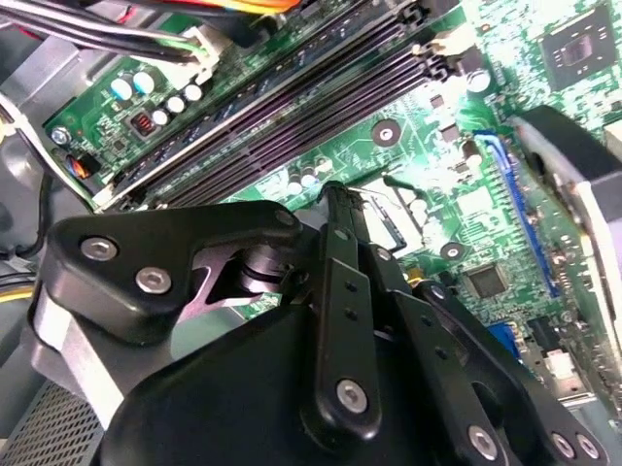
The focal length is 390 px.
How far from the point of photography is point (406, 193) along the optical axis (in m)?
0.17

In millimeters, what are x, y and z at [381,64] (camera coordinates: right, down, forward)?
(26, -60, 138)

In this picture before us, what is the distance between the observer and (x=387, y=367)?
83mm

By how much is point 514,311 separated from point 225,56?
0.667 feet

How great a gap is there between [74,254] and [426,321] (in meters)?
0.08

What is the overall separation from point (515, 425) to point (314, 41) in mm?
124

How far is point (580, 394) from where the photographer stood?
202 mm

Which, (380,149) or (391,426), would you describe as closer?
(391,426)

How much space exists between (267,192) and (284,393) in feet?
0.41

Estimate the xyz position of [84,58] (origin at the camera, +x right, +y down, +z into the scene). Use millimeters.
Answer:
(-92, -70, 154)

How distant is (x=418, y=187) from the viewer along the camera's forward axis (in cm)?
17.5

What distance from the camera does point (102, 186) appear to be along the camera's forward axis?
0.18 metres

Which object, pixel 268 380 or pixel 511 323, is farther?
pixel 511 323

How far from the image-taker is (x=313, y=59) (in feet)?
0.37

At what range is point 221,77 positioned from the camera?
0.15 metres

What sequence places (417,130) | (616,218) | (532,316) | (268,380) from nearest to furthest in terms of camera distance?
(268,380) < (616,218) < (417,130) < (532,316)

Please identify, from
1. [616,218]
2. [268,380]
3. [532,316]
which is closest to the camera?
[268,380]

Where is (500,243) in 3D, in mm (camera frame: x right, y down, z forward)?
(95, 6, 192)

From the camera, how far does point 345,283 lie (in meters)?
0.09

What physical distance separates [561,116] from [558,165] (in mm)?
21

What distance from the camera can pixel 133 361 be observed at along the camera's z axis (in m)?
0.07

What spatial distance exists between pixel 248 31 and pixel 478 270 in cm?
16.2
